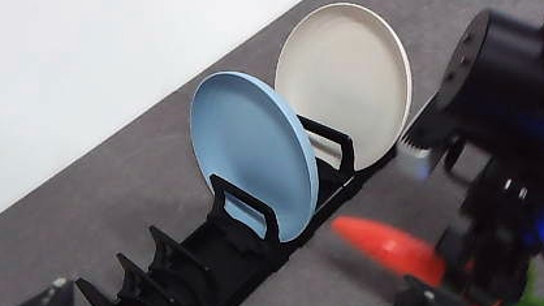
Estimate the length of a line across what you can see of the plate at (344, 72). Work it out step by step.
Actual size ≈ 14.9 cm
Opposite edges: (313, 118), (395, 33)
Size in pixels = √((395 − 313)² + (118 − 33)²) = 118 px
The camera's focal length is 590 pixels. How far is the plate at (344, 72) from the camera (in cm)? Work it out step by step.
Distance = focal length × actual size ÷ size in pixels = 590 × 14.9 ÷ 118 = 74.5 cm
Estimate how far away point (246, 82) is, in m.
0.60
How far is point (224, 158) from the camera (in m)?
0.70
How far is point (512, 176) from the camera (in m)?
0.40
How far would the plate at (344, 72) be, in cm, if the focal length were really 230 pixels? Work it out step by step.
Distance = focal length × actual size ÷ size in pixels = 230 × 14.9 ÷ 118 = 29.0 cm
